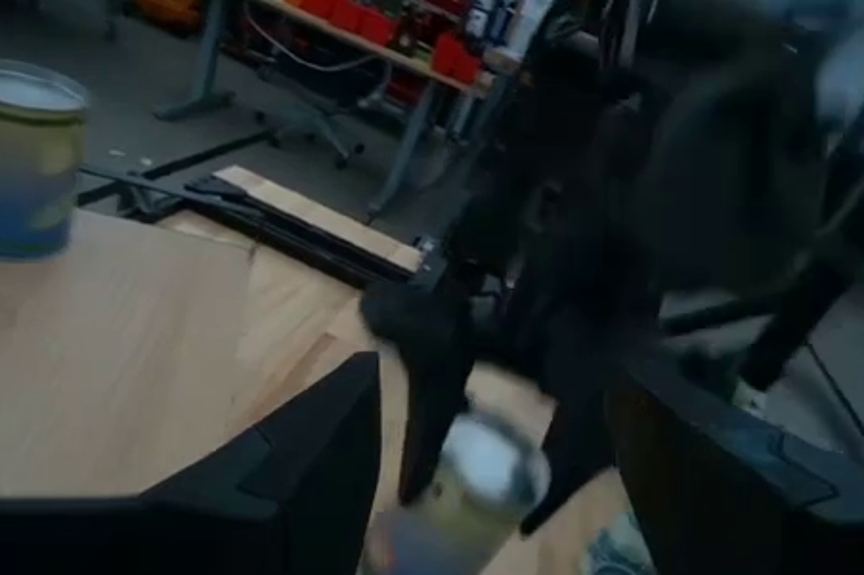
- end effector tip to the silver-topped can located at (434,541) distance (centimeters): 22
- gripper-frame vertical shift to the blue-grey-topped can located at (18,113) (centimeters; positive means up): 3
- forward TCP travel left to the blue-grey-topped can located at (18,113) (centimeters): 24
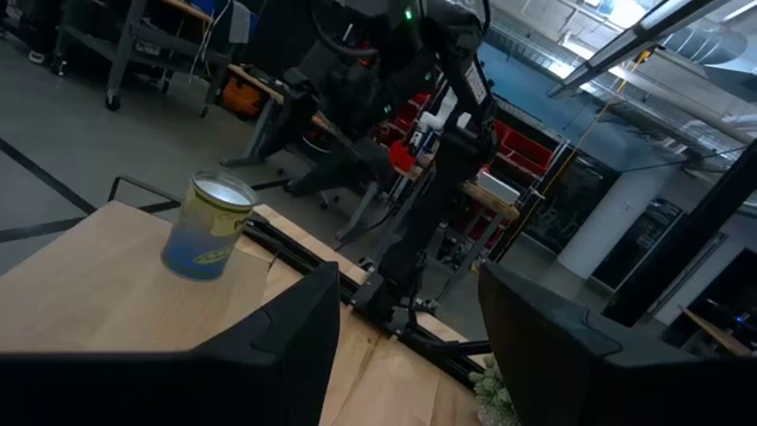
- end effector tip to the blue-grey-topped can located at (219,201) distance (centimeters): 32
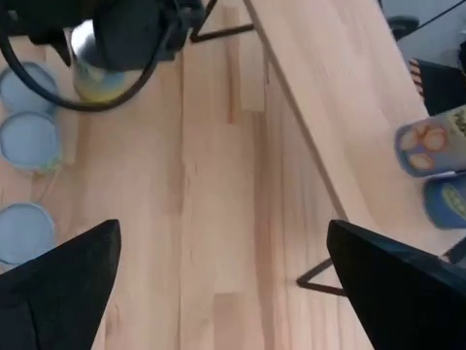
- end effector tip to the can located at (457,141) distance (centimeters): 33
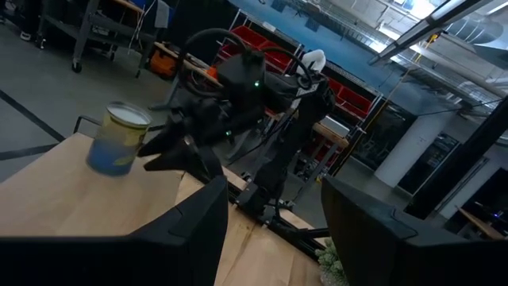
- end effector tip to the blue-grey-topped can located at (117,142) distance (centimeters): 35
